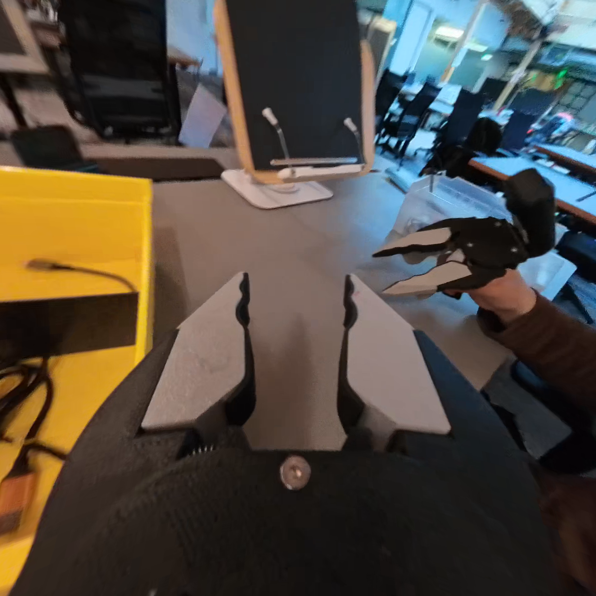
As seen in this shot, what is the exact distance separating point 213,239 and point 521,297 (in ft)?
1.472

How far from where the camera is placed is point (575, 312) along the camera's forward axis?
78.84 inches

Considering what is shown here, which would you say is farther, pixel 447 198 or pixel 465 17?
pixel 465 17

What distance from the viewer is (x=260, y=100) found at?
14.41 inches

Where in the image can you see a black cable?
[93,272]

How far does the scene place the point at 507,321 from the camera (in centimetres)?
36.8

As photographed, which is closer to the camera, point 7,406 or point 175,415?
point 175,415

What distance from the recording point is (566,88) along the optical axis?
4.843m

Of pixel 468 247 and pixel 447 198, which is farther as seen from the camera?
pixel 447 198

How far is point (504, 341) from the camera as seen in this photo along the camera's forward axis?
1.237ft

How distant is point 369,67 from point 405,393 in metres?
0.657

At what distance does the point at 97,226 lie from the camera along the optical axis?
279 mm

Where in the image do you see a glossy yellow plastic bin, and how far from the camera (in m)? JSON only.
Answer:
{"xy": [81, 219], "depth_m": 0.269}

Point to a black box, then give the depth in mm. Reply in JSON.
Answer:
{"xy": [68, 322], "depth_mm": 205}

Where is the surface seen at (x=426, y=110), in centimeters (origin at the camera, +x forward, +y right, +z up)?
(342.4, 176.2, 257.3)

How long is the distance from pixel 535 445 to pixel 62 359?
168.5cm

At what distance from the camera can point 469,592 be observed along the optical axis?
0.037 metres

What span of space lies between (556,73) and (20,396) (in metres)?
8.280

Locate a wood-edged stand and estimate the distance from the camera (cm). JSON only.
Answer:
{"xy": [235, 97], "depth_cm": 34.4}

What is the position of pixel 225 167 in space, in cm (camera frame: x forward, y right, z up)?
(58.5, -17.0, 30.6)

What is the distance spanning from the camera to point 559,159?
2087 millimetres
